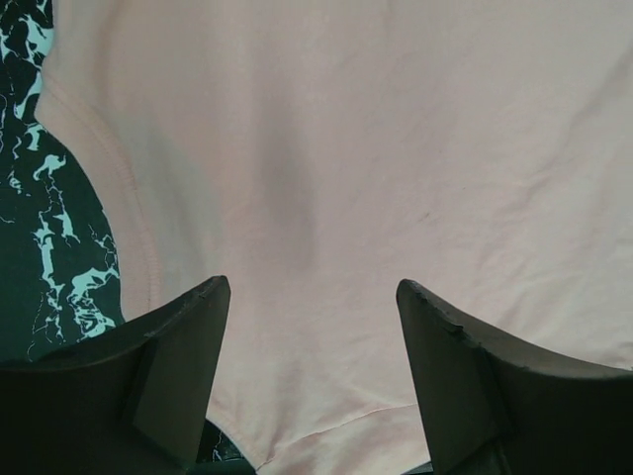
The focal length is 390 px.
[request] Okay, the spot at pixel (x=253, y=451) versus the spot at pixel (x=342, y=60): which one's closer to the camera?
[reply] Between the spot at pixel (x=253, y=451) and the spot at pixel (x=342, y=60), the one closer to the camera is the spot at pixel (x=342, y=60).
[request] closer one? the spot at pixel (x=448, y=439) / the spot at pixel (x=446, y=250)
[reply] In this photo, of the spot at pixel (x=448, y=439) and the spot at pixel (x=446, y=250), the one closer to the camera is the spot at pixel (x=448, y=439).
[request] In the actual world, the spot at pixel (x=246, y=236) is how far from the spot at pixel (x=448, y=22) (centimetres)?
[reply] The 3D distance between the spot at pixel (x=246, y=236) and the spot at pixel (x=448, y=22) comes to 19.5 cm.
